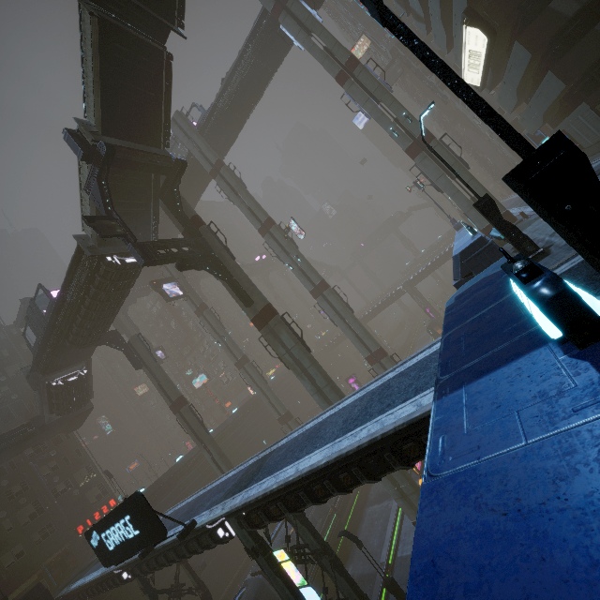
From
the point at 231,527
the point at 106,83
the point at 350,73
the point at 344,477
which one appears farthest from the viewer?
the point at 350,73

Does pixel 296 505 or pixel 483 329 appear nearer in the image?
pixel 483 329

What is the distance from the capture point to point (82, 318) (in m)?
24.7

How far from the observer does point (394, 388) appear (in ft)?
33.1

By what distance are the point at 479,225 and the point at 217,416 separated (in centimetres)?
7031

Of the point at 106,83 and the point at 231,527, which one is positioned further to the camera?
the point at 106,83

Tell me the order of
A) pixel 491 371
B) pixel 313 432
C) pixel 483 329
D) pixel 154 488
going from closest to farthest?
pixel 491 371 → pixel 483 329 → pixel 313 432 → pixel 154 488

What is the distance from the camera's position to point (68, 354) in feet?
97.0

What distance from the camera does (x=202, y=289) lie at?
7606 cm

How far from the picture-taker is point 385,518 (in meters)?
26.5

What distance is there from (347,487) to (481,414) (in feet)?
34.0

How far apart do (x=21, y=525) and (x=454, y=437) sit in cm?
5269

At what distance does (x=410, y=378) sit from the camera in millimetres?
9844

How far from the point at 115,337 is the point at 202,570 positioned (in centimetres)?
2538

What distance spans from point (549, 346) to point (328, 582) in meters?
32.4

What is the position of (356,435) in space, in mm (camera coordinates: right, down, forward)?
(1684, 4022, 8906)

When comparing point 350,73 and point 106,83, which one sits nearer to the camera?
point 106,83

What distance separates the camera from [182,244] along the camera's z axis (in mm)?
20969

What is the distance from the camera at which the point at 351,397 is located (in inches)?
518

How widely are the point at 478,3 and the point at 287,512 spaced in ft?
113

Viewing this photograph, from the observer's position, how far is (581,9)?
60.8ft

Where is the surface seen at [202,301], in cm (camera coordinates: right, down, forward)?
(-1315, 19, 4028)

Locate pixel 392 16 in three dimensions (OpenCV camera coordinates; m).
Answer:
(1.12, -3.44, 3.64)
